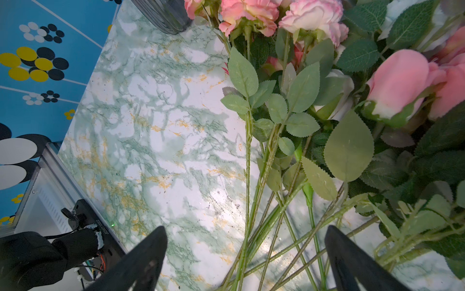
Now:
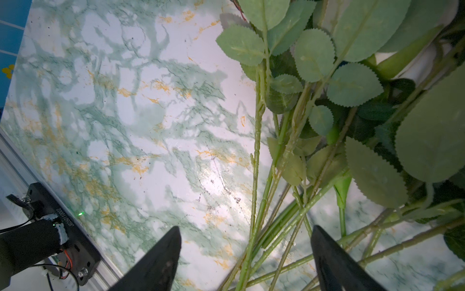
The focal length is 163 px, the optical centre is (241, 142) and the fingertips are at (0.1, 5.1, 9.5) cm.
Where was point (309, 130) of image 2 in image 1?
[281, 152]
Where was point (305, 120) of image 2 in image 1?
[276, 146]
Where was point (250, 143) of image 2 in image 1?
[245, 162]
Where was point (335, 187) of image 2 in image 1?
[304, 192]
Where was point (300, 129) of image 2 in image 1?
[274, 152]
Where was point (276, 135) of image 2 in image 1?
[263, 156]
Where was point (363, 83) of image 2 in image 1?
[308, 123]
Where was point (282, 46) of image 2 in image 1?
[259, 103]
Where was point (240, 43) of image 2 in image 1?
[234, 102]
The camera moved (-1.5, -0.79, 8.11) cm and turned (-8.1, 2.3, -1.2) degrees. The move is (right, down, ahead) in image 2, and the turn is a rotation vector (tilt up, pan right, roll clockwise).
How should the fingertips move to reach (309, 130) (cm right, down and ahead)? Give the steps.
Same point in image 1: (281, 152)
Lens distortion: small
With the camera's turn undone = (281, 152) rotated by (8.1, -2.3, 1.2) degrees = (274, 130)
Disparity in x = 274 - 309 = -35 px
Pixels from centre = 274 - 241 = 33 px
Depth = (focal length * move right - pixels from centre * move ahead) / disparity = (163 * (-1.5) - 33 * 8.11) / (-35) = (-244.5 - 267.63) / (-35) = -512.13 / (-35) = 14.6 cm
Right of the camera = (x - centre x) * depth / focal length = (309 - 241) * 14.6 / 163 = 6.1 cm
Down from the camera = (y - centre y) * depth / focal length = (130 - 142) * 14.6 / 163 = -1.1 cm
Offset = (right, down, depth) - fingertips = (6.1, -1.1, 14.6) - (0.1, 5.1, 9.5) = (6.0, -6.2, 5.1) cm
Would closing now pinch that exact spot? no
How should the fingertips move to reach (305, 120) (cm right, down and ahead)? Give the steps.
Same point in image 1: (276, 146)
Lens distortion: small
With the camera's turn undone = (276, 146) rotated by (8.1, -2.3, 1.2) degrees = (270, 124)
Disparity in x = 270 - 305 = -35 px
Pixels from centre = 270 - 241 = 29 px
Depth = (focal length * move right - pixels from centre * move ahead) / disparity = (163 * (-1.5) - 29 * 8.11) / (-35) = (-244.5 - 235.19) / (-35) = -479.69 / (-35) = 13.7 cm
Right of the camera ~ 5.4 cm
Down from the camera ~ -1.7 cm
Offset = (right, down, depth) - fingertips = (5.4, -1.7, 13.7) - (0.1, 5.1, 9.5) = (5.3, -6.8, 4.2) cm
Would closing now pinch that exact spot? no
